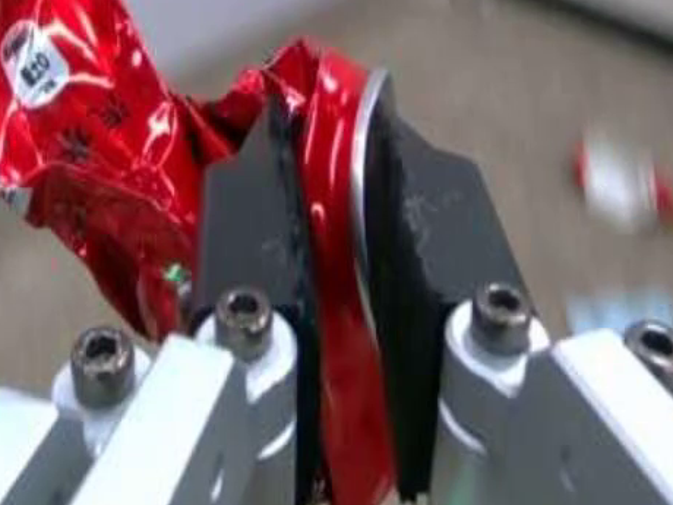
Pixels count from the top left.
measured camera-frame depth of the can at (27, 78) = 13 cm
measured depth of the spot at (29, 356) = 77 cm
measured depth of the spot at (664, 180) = 121 cm
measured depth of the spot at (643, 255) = 106 cm
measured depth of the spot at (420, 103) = 130 cm
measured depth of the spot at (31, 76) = 13 cm
